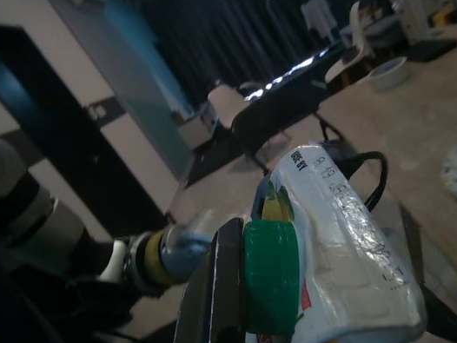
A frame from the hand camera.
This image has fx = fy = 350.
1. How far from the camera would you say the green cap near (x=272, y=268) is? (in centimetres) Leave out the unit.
8
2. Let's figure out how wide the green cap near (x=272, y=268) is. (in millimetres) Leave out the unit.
12
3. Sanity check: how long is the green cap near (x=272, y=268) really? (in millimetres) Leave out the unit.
26
